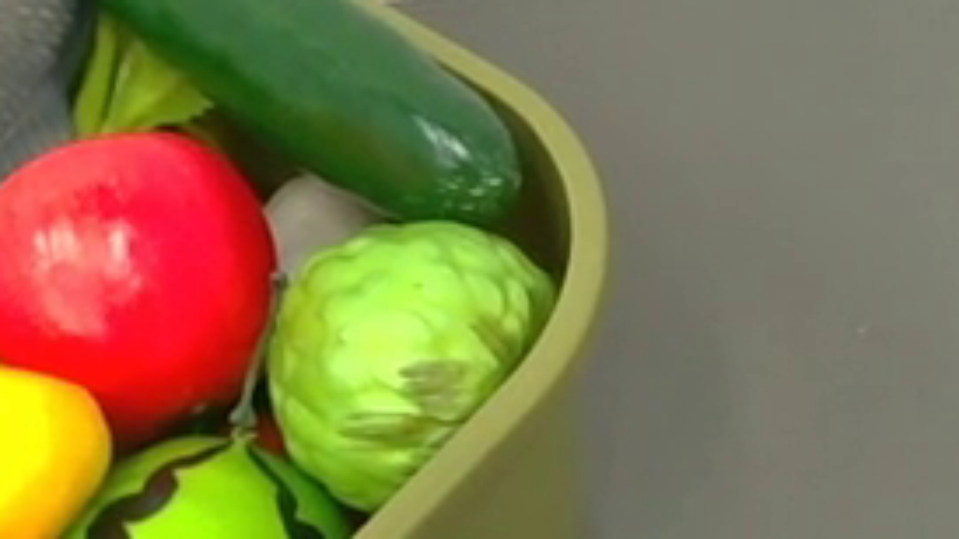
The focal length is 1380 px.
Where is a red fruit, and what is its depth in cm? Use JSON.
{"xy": [120, 260], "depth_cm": 32.0}
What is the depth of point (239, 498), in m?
0.32
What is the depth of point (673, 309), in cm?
52.3
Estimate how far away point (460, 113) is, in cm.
33.8
